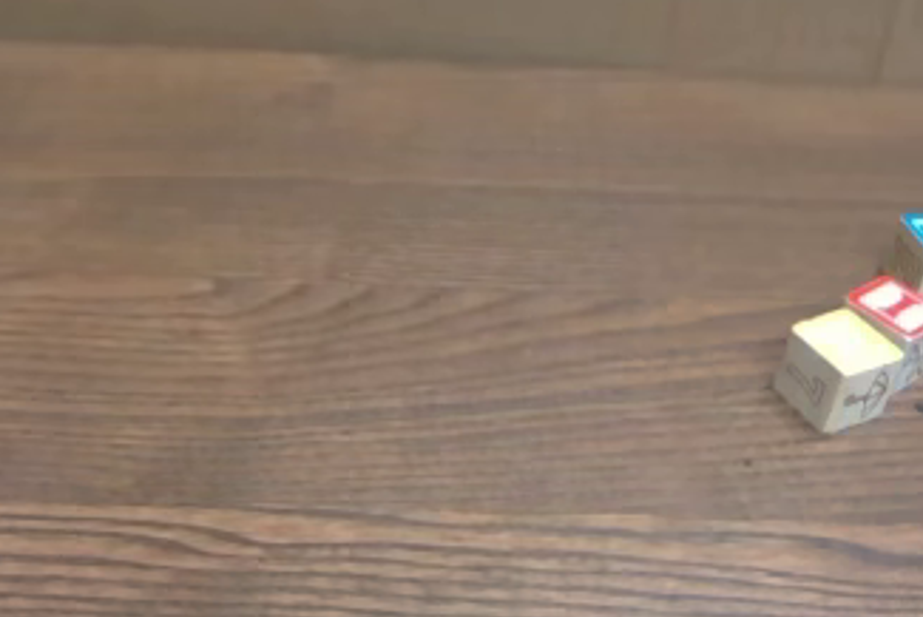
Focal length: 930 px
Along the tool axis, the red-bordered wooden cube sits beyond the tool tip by 9 inches.
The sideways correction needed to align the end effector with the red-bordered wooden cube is 7 inches right.
